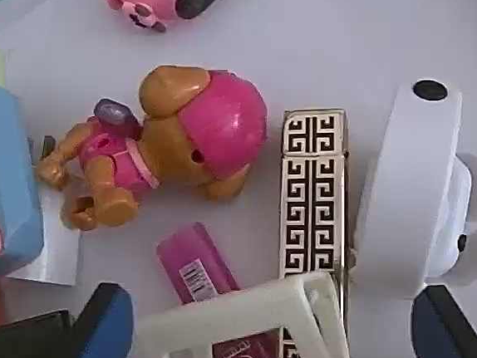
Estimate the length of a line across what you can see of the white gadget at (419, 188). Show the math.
Actual size ≈ 5.8 cm
Endpoints: (398, 295), (440, 83)
Apparent size = √((440 − 398)² + (295 − 83)²) = 216 px
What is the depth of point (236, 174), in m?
0.164
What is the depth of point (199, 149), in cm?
15.0
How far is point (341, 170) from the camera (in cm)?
15.6
